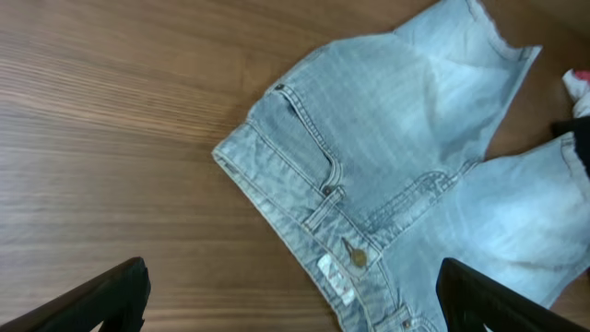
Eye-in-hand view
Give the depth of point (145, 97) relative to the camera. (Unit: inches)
9.7 in
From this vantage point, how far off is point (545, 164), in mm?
459 mm
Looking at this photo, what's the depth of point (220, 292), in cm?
24.3 cm
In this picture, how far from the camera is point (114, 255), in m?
0.216 m
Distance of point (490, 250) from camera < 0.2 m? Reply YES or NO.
NO
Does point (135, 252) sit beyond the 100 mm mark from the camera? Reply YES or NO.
YES
